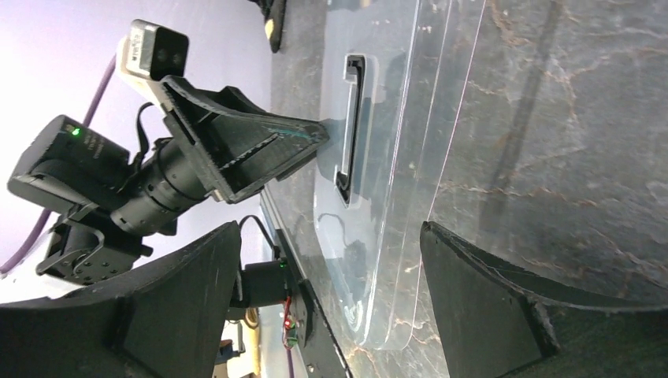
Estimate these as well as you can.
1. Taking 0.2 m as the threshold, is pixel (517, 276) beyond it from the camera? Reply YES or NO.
NO.
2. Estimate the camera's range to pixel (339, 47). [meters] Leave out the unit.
0.299
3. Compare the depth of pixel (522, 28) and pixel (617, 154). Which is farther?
pixel (522, 28)
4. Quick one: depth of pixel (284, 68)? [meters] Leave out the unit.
0.498
